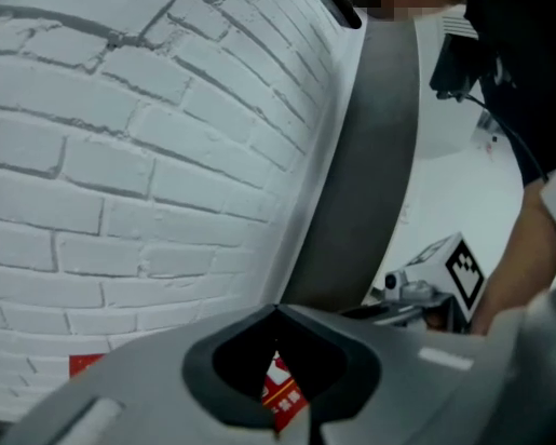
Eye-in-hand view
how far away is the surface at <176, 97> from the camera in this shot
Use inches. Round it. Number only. 6
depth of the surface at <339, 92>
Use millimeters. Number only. 402
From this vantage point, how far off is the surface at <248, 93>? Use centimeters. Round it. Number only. 24
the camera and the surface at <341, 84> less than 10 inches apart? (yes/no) No
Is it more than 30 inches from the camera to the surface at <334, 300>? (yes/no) No
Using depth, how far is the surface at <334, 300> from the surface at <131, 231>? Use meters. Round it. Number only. 0.43
